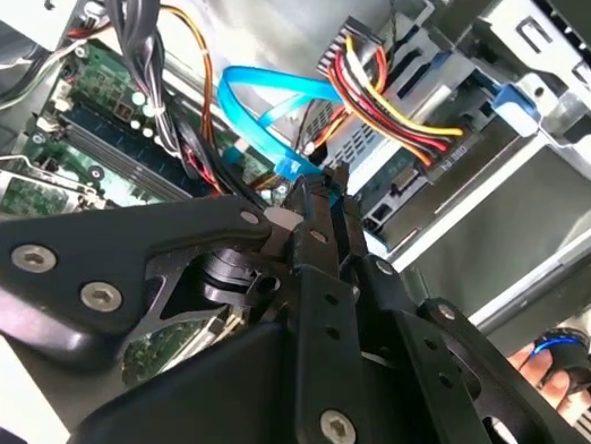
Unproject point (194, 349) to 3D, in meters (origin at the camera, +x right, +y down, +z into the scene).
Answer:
(-0.073, 0.092, 0.321)

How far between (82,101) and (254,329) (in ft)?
0.884

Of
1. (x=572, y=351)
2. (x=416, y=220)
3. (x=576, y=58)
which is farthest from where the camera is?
(x=572, y=351)

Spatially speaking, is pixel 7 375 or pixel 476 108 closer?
pixel 7 375

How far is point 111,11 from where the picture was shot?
0.633 feet

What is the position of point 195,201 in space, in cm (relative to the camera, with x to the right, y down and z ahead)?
(-2.4, -0.5, 10.6)

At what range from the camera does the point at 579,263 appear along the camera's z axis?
17.6 cm

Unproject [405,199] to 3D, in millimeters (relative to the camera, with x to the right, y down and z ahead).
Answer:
(45, -9, 182)

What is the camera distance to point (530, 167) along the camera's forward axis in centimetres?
24.6

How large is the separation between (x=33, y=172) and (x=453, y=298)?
0.940 ft

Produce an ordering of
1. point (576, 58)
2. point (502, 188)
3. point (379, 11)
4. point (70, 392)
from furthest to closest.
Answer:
1. point (379, 11)
2. point (502, 188)
3. point (576, 58)
4. point (70, 392)

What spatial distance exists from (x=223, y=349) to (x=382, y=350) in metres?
0.040

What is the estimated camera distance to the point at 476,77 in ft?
0.575

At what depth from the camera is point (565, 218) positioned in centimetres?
20.9

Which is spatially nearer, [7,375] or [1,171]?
[7,375]

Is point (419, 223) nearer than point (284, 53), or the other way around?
point (419, 223)

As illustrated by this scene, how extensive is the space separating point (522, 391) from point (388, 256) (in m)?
0.101

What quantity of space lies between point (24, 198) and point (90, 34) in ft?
0.484

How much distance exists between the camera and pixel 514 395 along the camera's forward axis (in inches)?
3.81

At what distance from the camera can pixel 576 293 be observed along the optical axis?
18.0cm

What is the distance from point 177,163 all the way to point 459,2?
8.64 inches

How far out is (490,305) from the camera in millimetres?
193

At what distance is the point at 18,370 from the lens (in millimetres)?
63
